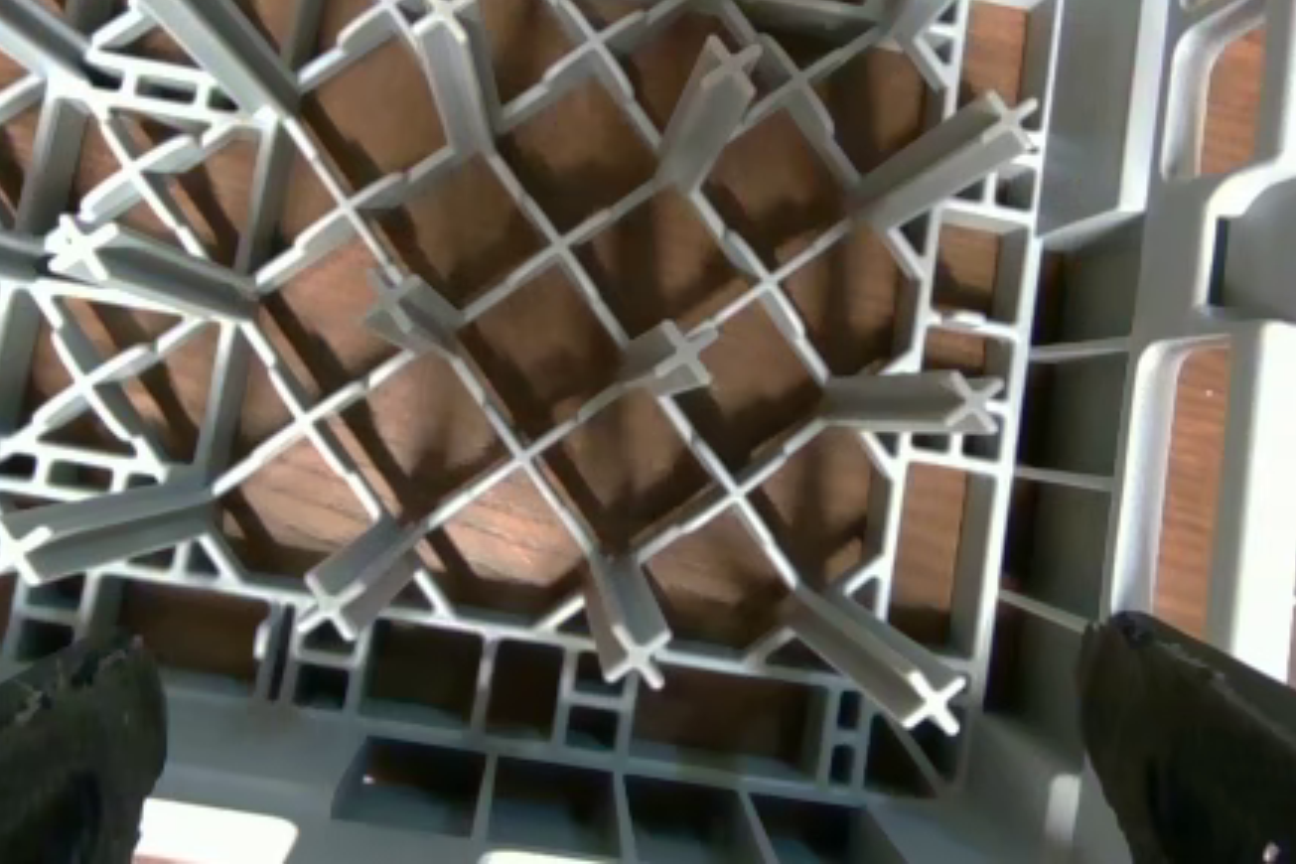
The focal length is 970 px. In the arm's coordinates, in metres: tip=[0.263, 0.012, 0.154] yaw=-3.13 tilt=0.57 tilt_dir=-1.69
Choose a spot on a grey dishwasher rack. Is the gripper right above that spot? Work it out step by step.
Grey dishwasher rack: pixel (543, 239)
Spot straight below the gripper: (557, 527)
Gap right in the picture ≈ -0.005 m
Gap up in the picture ≈ 0.076 m
Picture right, in the arm's axes = (cos(yaw), sin(yaw)) = (cos(-3.13), sin(-3.13)) = (-1.000, -0.012)
Picture up, in the arm's axes = (-sin(yaw), cos(yaw)) = (0.012, -1.000)
Move = gap right × picture right + gap up × picture up = -0.005 × (-1.000, -0.012) + 0.076 × (0.012, -1.000) = (0.006, -0.076) m
Target = tip + move = (0.263, 0.012) + (0.006, -0.076) = (0.269, -0.064) m
Length of the move = √(0.006² + (-0.076)²) = 0.076 m
Lined up (within 0.02 m)? 0.076 ≥ 0.02, so no
